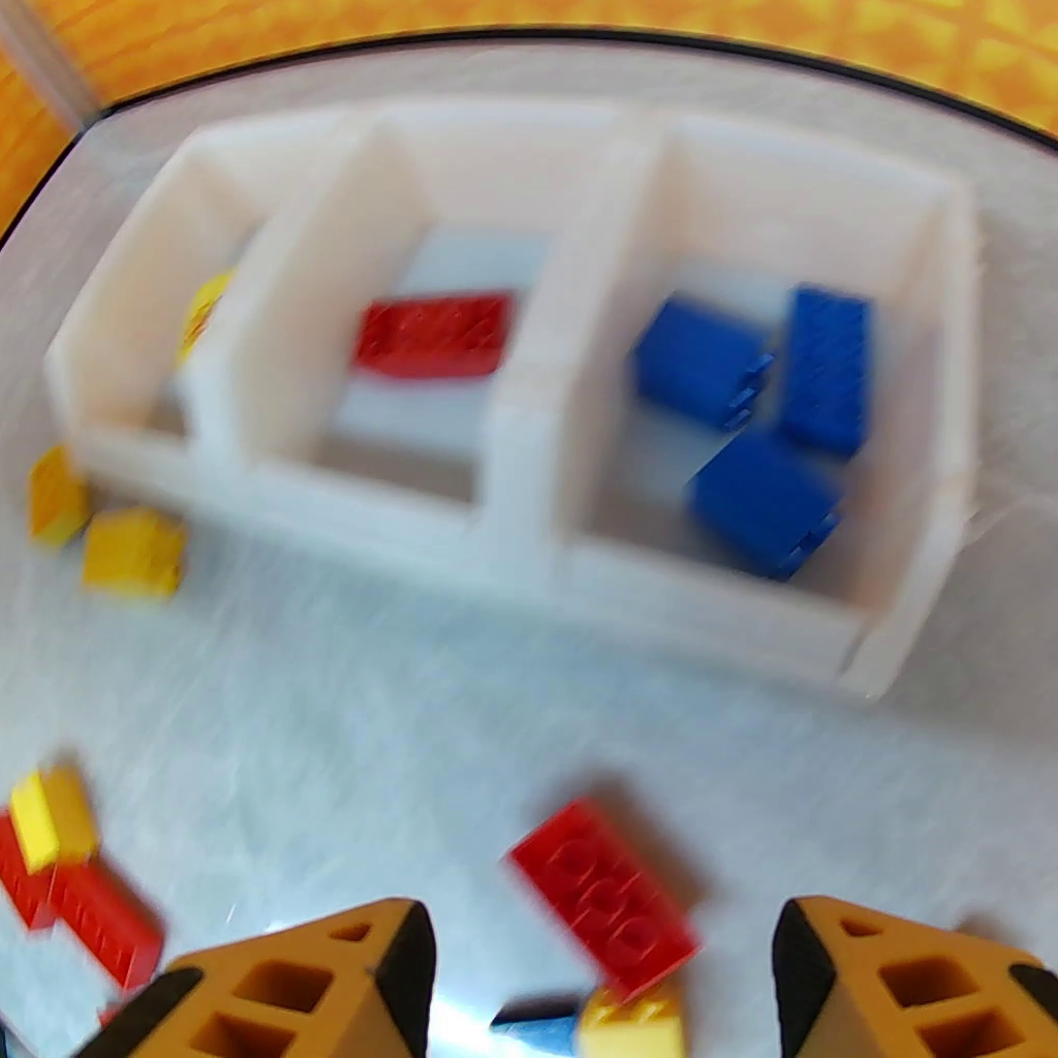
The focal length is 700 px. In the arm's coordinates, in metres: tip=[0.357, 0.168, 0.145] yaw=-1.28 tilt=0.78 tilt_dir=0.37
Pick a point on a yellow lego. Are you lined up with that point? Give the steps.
Yellow lego: pixel (132, 549)
Going straight down, the gripper lands at: (628, 834)
Gap right in the image ≈ -0.204 m
Gap up in the image ≈ 0.103 m
Image right, in the arm's axes = (cos(yaw), sin(yaw)) = (cos(-1.28), sin(-1.28)) = (0.287, -0.958)
Image up, in the arm's axes = (-sin(yaw), cos(yaw)) = (0.958, 0.287)
Move = gap right × image right + gap up × image up = -0.204 × (0.287, -0.958) + 0.103 × (0.958, 0.287) = (0.040, 0.225) m
New position = tip + move = (0.357, 0.168) + (0.040, 0.225) = (0.397, 0.393) m
Length of the move = √(0.040² + 0.225²) = 0.229 m
Lined up (within 0.02 m)? 0.229 ≥ 0.02, so no
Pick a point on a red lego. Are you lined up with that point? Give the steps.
Red lego: pixel (605, 898)
Going straight down, the gripper lands at: (628, 834)
Gap right in the image ≈ -0.007 m
Gap up in the image ≈ -0.020 m
Image right, in the arm's axes = (cos(yaw), sin(yaw)) = (cos(-1.28), sin(-1.28)) = (0.287, -0.958)
Image up, in the arm's axes = (-sin(yaw), cos(yaw)) = (0.958, 0.287)
Move = gap right × image right + gap up × image up = -0.007 × (0.287, -0.958) + (-0.020) × (0.958, 0.287) = (-0.021, 0.001) m
New position = tip + move = (0.357, 0.168) + (-0.021, 0.001) = (0.336, 0.169) m
Length of the move = √((-0.021)² + 0.001²) = 0.021 m
Lined up (within 0.02 m)? 0.021 ≥ 0.02, so no
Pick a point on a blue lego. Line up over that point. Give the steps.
Blue lego: pixel (702, 362)
Going straight down, the gripper lands at: (628, 834)
Gap right in the image ≈ 0.030 m
Gap up in the image ≈ 0.154 m
Image right, in the arm's axes = (cos(yaw), sin(yaw)) = (cos(-1.28), sin(-1.28)) = (0.287, -0.958)
Image up, in the arm's axes = (-sin(yaw), cos(yaw)) = (0.958, 0.287)
Move = gap right × image right + gap up × image up = 0.030 × (0.287, -0.958) + 0.154 × (0.958, 0.287) = (0.156, 0.015) m
New position = tip + move = (0.357, 0.168) + (0.156, 0.015) = (0.513, 0.183) m
Length of the move = √(0.156² + 0.015²) = 0.157 m
Lined up to begin with (within 0.02 m)? 0.157 ≥ 0.02, so no
